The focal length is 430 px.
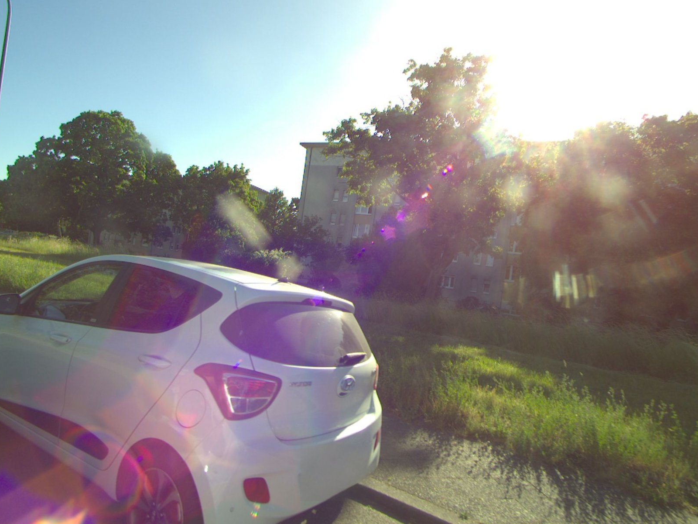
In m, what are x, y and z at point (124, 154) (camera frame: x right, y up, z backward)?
(-25.35, 11.60, -48.33)

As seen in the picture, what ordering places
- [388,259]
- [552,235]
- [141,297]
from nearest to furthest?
[141,297], [552,235], [388,259]

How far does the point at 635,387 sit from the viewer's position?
8393 millimetres

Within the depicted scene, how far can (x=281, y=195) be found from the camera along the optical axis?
232 ft

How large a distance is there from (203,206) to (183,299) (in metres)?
58.1

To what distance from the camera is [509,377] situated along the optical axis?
7629 mm

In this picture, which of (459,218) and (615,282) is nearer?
(459,218)

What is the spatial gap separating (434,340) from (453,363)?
302 centimetres

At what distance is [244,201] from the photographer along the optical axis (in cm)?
5581

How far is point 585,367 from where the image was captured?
1016 cm

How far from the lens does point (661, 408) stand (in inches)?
272

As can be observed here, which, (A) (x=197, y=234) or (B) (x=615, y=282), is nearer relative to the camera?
(B) (x=615, y=282)

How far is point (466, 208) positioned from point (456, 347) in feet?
27.9

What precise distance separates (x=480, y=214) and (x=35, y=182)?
52.9m

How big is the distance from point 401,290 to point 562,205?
1257 cm

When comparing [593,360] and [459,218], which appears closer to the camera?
[593,360]

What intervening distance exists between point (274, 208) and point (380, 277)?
42.2m

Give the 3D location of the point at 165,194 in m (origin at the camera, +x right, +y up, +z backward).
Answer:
(-21.71, 7.72, -50.64)

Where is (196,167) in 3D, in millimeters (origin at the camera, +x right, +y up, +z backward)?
(-20292, 12083, -57104)

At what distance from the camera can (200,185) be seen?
5210 centimetres

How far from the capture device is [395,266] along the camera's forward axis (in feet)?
104

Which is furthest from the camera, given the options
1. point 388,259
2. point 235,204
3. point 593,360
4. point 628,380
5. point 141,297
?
point 235,204

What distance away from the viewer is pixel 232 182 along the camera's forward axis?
53800 millimetres
